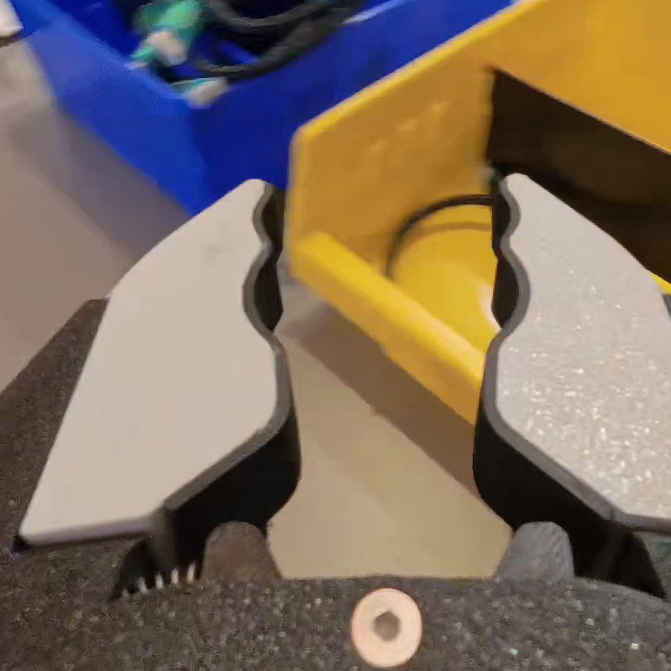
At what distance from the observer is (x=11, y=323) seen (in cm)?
30.8

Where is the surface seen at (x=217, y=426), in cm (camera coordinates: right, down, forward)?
(-1.4, 1.0, 7.6)

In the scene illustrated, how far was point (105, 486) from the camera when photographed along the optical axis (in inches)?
2.83

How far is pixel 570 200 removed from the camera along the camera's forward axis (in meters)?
0.325

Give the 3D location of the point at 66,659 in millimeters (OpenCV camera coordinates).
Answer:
(-21, 25, 56)

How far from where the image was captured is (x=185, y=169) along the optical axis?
30.5 centimetres

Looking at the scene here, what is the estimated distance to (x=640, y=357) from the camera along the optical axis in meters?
0.079

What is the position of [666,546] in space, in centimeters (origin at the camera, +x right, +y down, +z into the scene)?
(3.4, 2.0, 6.2)

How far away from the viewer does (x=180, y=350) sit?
0.283 ft

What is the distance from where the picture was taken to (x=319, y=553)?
249mm

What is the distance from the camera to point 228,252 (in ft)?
0.334

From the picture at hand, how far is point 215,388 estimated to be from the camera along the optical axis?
8.1cm
